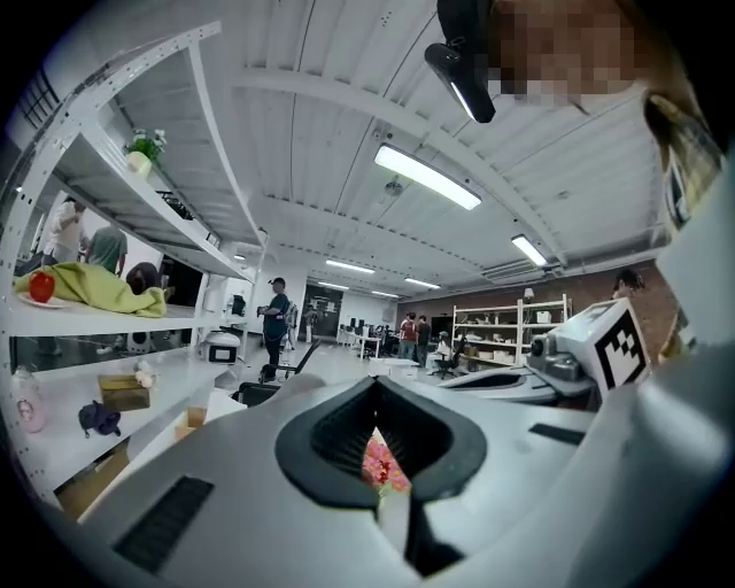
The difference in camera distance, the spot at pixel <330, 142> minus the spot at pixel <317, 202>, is -1.1 meters.
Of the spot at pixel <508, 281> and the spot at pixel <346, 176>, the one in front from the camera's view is the spot at pixel <346, 176>.
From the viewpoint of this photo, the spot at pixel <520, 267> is 3.1 meters away.
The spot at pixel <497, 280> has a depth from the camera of 3.8 meters.
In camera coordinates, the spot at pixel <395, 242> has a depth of 3.5 meters.
